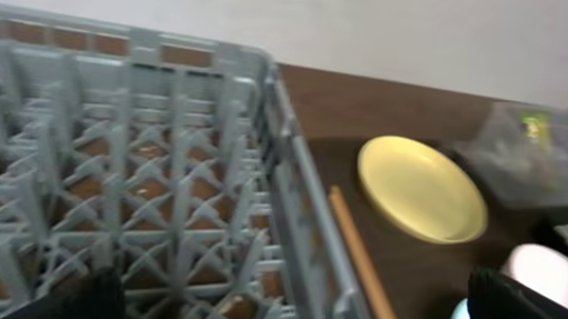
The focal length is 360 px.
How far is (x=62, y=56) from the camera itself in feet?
1.32

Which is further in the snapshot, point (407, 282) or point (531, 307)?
point (407, 282)

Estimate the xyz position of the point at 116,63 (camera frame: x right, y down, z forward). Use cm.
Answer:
(-19.5, -11.1, 42.4)

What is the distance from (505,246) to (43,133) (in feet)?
1.77

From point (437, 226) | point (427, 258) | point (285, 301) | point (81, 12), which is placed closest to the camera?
point (285, 301)

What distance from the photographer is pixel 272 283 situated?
0.34m

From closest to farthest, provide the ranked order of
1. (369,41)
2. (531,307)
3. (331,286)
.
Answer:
(531,307) < (331,286) < (369,41)

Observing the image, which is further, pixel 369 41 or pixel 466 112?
pixel 466 112

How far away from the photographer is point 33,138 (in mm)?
376

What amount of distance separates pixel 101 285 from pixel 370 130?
0.54 meters

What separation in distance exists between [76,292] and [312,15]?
1.967ft

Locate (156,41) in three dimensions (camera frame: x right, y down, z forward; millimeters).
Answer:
(-148, -136, 420)

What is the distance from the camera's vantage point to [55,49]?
0.40m

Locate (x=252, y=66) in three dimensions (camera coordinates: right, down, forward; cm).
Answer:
(-3.9, -11.9, 46.3)

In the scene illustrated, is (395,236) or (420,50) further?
(420,50)

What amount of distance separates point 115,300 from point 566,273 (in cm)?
51.0

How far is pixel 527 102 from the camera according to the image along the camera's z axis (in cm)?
89.5

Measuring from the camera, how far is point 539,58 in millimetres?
795

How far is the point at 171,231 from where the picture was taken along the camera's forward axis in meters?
0.33

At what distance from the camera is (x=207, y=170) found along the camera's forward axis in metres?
0.40

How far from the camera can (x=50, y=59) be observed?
1.313ft

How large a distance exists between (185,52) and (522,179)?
21.36 inches

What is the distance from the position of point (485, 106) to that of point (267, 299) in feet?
2.34
